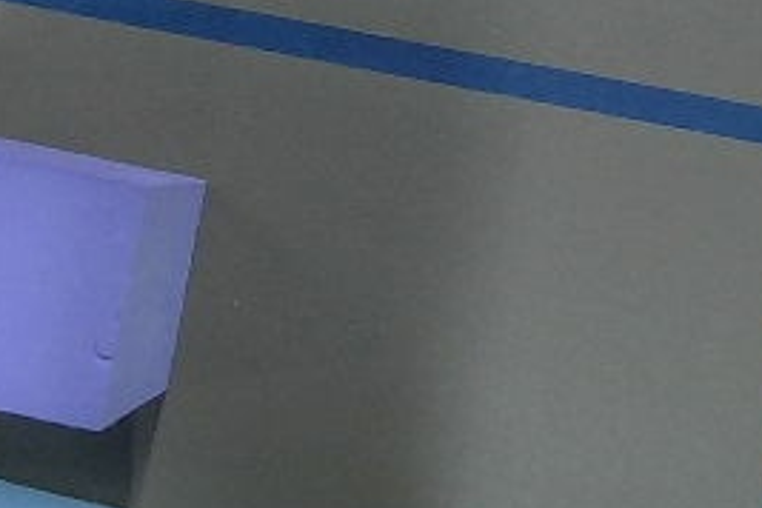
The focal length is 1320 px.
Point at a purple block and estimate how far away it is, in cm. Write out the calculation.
Location: (29, 272)
Opposite edges: (5, 409), (57, 151)
Size in pixels = √((57 − 5)² + (409 − 151)²) = 263 px
True size ≈ 6.3 cm
Distance = focal length × true size ÷ size in pixels = 1320 × 6.3 ÷ 263 = 31.6 cm
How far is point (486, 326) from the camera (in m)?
0.36
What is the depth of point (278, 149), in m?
0.37
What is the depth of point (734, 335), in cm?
36.1
